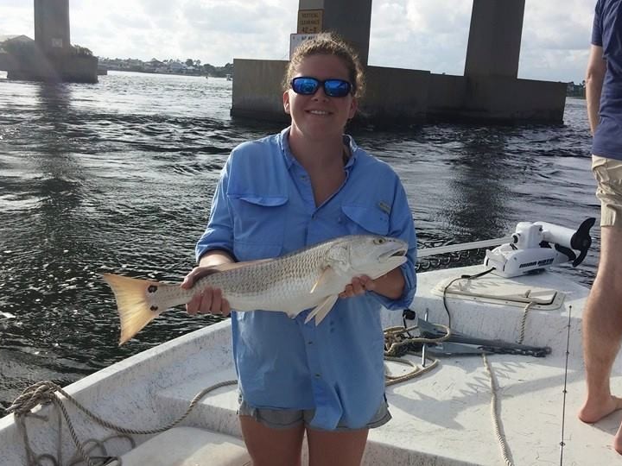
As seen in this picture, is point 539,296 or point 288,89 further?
point 539,296

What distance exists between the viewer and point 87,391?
385 centimetres

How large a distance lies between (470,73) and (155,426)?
45.5 m

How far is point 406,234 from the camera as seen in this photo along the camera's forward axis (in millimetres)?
2809

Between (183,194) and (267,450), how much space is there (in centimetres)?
1304

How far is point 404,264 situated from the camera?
2725mm

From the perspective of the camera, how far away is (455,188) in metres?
19.0

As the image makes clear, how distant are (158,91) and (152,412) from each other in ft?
238

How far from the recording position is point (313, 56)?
9.03ft

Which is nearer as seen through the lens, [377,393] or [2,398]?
[377,393]

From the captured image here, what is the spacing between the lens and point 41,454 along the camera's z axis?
3578 mm

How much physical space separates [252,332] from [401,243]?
76 centimetres

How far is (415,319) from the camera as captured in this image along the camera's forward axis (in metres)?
5.55

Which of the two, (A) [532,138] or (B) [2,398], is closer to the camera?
(B) [2,398]

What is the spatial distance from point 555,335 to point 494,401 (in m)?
1.22

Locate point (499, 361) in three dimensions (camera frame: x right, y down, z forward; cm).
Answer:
(145, 99, 505)

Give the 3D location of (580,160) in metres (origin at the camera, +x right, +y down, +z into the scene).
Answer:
(11.78, -3.19, 28.59)

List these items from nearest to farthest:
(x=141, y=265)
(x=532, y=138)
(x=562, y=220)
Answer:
(x=141, y=265), (x=562, y=220), (x=532, y=138)

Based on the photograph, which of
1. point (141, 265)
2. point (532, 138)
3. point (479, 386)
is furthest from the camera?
point (532, 138)

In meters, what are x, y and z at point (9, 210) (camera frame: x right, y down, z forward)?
(-5.85, -0.43, 12.70)

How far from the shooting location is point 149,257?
10.3 m

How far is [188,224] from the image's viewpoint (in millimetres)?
12547

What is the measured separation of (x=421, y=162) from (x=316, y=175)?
21892mm
